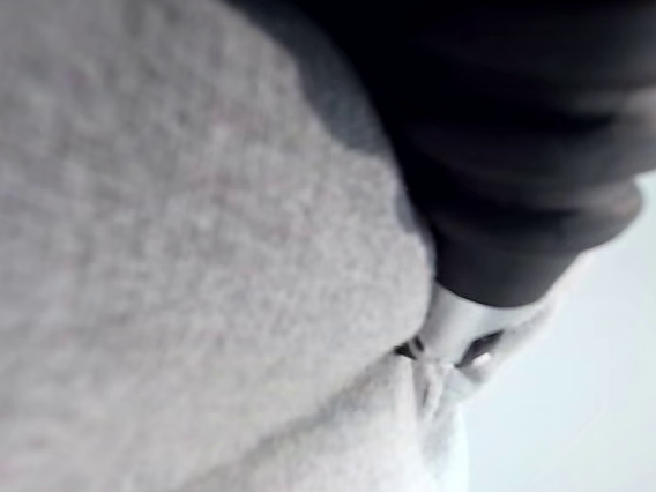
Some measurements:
Question: Can you tell if pixel (580, 75) is more than 9.6 centimeters away from the camera?
Answer: No

Question: Where along the depth axis is pixel (608, 112), counting from the camera? A rough figure will do.
Answer: Approx. 5 centimeters

Question: Is it pixel (240, 394) or pixel (105, 37) that's farther from the camera?
Answer: Pixel (240, 394)

Question: Is pixel (341, 462) nearer than 5 centimeters to the camera or not?
Answer: No

Question: Please report the distance between the lens and pixel (274, 477). A rough figure will do.
Answer: Approx. 7 centimeters

